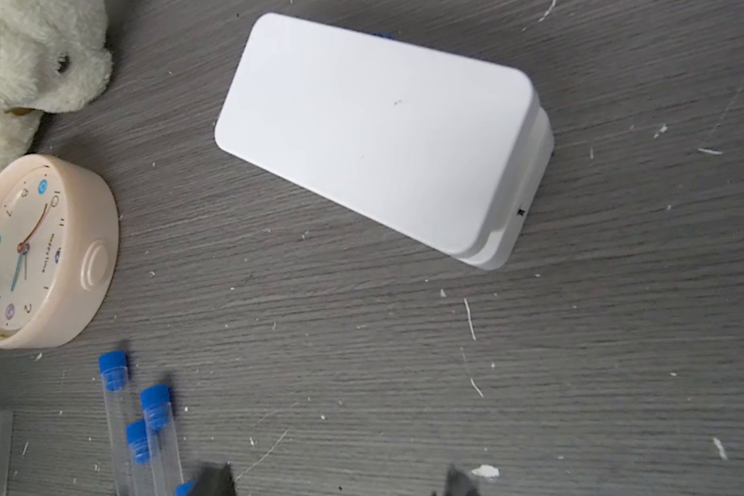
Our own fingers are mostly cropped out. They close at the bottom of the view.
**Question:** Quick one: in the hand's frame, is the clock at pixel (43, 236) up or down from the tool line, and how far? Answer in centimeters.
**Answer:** down 9.0 cm

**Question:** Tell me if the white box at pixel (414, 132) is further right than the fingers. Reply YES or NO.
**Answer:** YES

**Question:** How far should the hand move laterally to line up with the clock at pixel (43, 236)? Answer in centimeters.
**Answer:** left 20.7 cm

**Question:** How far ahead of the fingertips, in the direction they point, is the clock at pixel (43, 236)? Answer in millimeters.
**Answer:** approx. 236 mm

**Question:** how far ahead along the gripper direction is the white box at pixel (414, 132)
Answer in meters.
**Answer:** approx. 0.125 m

